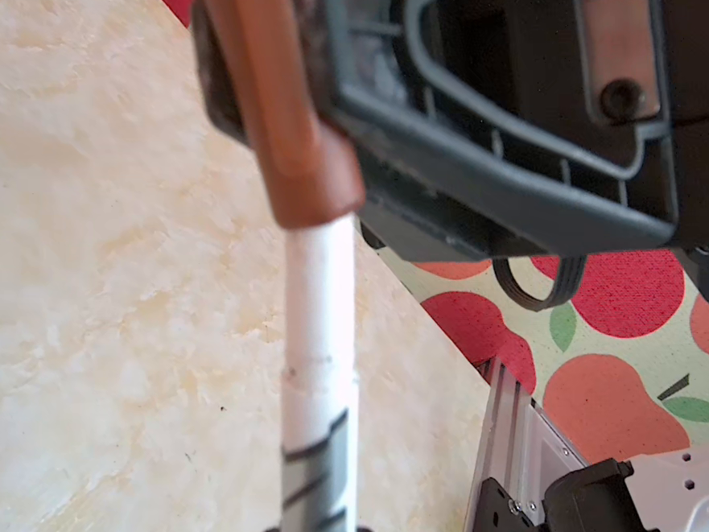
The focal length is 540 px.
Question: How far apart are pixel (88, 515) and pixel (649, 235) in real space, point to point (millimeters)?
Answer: My estimate is 294mm.

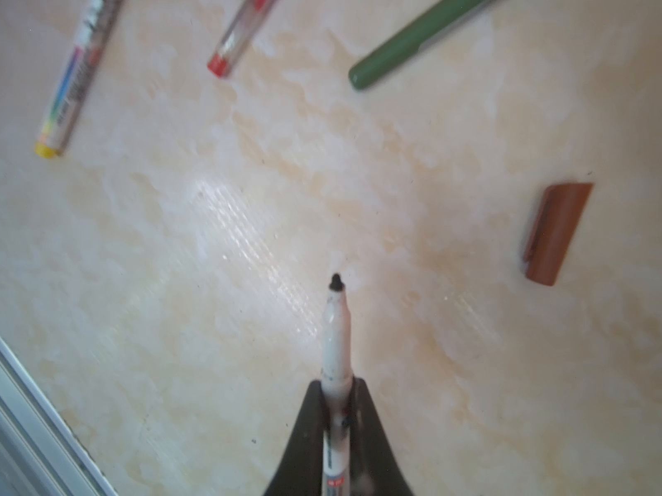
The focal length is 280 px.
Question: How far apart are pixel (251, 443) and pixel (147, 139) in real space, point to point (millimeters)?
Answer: My estimate is 181mm.

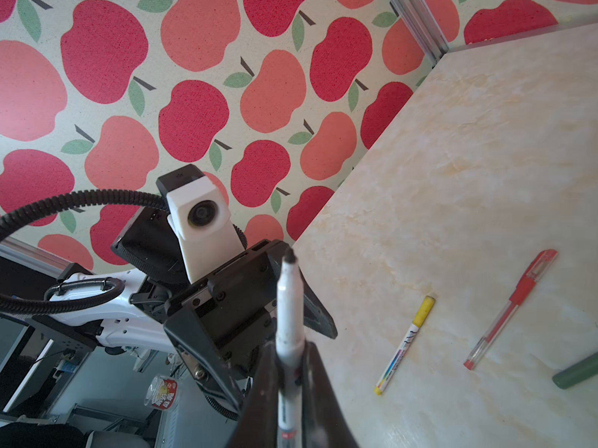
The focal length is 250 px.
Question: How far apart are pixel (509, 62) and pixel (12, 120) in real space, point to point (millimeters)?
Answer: My estimate is 981mm.

